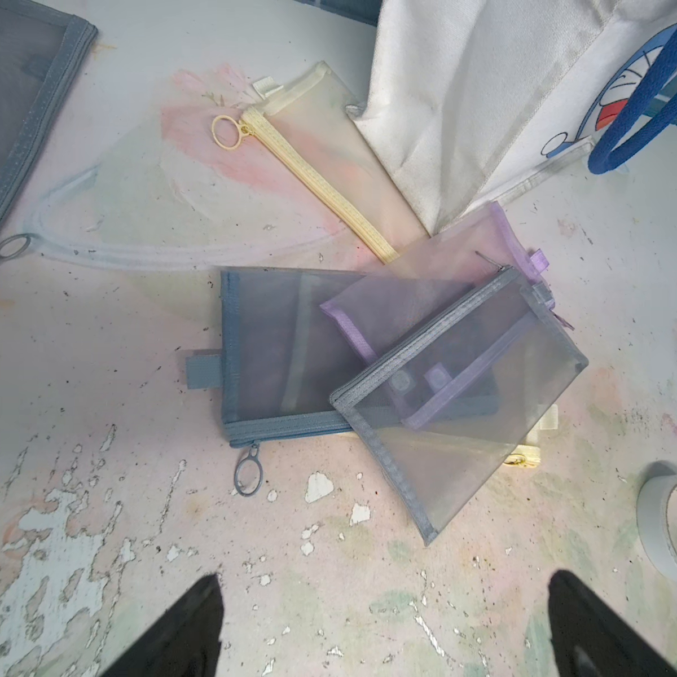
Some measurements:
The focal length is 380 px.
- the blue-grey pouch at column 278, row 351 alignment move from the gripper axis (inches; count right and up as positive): (-3.2, -1.3)
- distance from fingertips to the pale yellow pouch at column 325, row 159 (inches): 13.6
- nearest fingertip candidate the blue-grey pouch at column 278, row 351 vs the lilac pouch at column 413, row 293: blue-grey pouch
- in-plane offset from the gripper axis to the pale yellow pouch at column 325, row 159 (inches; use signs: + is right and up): (-2.2, 3.4)
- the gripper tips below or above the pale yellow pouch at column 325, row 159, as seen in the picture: below
